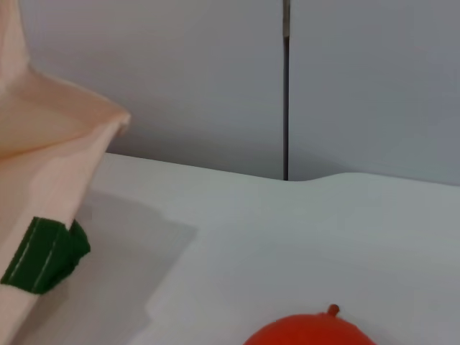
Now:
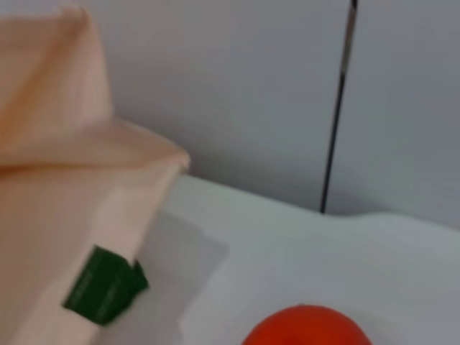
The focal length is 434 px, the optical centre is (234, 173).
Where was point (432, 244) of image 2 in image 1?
[392, 198]
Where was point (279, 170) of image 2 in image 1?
[239, 143]
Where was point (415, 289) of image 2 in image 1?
[379, 241]
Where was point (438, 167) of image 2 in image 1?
[388, 118]
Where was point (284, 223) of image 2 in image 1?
[250, 194]
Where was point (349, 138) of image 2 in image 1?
[301, 100]
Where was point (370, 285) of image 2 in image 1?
[335, 242]
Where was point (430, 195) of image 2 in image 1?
[384, 149]
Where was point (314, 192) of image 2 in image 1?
[276, 162]
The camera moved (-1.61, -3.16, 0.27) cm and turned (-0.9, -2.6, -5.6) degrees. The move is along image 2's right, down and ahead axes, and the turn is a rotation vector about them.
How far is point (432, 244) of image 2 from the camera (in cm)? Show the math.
In image 1: (392, 198)
Lens distortion: small
Corrected for the turn = (392, 198) rotated by (0.9, 2.6, 5.6) degrees = (412, 208)
Shift in y = 208 − 244 = -36 px
Pixels from centre = 208 − 173 = 35 px
Depth = (focal length × move down − pixels from centre × move ahead) / shift = (434 × (-3.16) − 35 × 0.27) / (-36) = (-1371.44 − 9.45) / (-36) = -1380.89 / (-36) = 38.4 cm
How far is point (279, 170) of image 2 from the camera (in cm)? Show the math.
In image 1: (239, 143)
Lens distortion: small
Corrected for the turn = (239, 143) rotated by (0.9, 2.6, 5.6) degrees = (262, 138)
Shift in y = 138 − 170 = -32 px
Pixels from centre = 138 − 173 = -35 px
Depth = (focal length × move down − pixels from centre × move ahead) / shift = (434 × (-3.16) − (-35) × 0.27) / (-32) = (-1371.44 − (-9.45)) / (-32) = -1361.99 / (-32) = 42.6 cm
